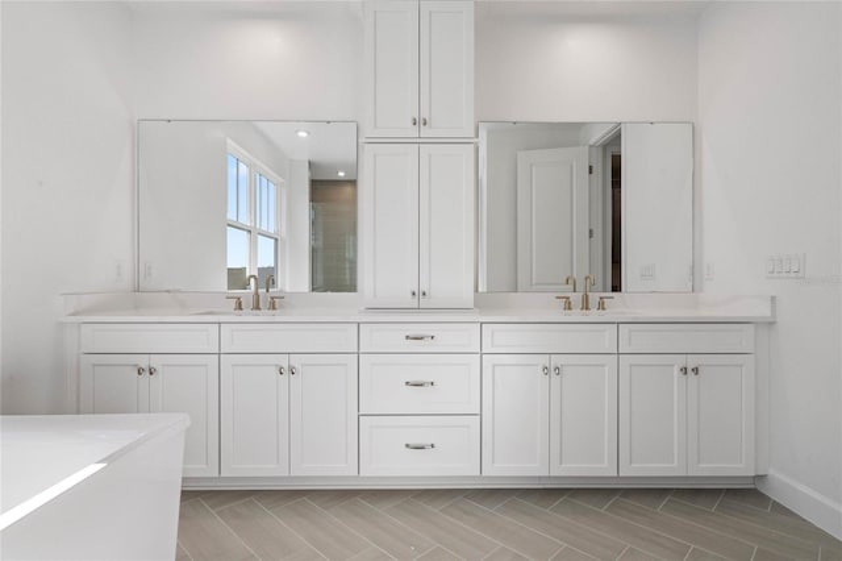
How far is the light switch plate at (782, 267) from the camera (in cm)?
207.8
